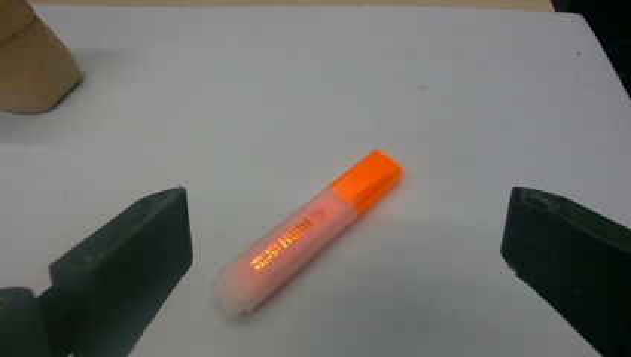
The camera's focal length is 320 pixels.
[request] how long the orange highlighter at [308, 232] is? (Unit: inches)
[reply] 4.9 inches
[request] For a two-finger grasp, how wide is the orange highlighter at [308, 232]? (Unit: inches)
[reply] 0.9 inches
